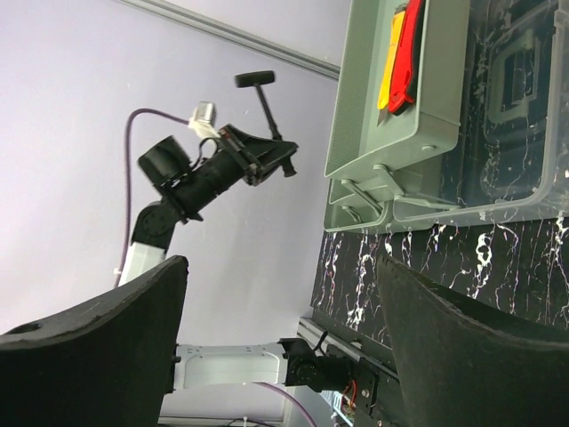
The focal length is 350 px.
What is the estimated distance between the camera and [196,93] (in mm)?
925

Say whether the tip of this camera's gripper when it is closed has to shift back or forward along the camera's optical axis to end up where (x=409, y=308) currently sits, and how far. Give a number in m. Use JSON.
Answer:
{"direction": "back", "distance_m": 0.043}

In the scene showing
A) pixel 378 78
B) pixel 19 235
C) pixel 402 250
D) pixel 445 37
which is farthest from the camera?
pixel 19 235

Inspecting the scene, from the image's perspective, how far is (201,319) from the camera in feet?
3.00

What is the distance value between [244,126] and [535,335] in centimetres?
95.3

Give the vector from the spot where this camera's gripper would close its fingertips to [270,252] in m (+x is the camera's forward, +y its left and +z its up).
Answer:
(0.825, 0.046, -0.078)

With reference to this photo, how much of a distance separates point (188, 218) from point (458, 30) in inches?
16.72

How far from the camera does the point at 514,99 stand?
461 mm

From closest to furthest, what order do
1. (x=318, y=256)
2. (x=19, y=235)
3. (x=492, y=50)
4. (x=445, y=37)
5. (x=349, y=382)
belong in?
(x=445, y=37) → (x=492, y=50) → (x=349, y=382) → (x=19, y=235) → (x=318, y=256)

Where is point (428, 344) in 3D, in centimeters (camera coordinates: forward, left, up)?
(9.3, -3.8, -3.4)

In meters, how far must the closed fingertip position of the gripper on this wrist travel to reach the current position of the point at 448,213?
0.30

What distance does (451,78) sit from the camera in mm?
289

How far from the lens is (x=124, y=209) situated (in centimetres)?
86.4

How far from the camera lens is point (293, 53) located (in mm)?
993

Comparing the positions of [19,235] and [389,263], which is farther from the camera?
[19,235]

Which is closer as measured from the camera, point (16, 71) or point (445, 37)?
point (445, 37)

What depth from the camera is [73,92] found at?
2.735 feet

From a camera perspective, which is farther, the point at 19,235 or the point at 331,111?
the point at 331,111

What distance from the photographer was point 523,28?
47.5cm

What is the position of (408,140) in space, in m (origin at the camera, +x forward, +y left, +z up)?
(0.284, -0.099, 0.063)

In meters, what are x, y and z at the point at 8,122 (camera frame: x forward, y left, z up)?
(0.791, 0.643, 0.219)

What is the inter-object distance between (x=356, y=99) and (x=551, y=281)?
30.3 centimetres

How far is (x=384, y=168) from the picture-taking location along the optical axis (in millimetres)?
350

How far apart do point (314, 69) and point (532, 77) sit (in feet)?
2.21

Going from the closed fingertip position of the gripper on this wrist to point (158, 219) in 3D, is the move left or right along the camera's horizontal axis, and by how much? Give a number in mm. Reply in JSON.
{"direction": "left", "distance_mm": 193}

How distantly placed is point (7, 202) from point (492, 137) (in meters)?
0.98

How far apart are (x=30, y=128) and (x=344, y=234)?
78.2cm
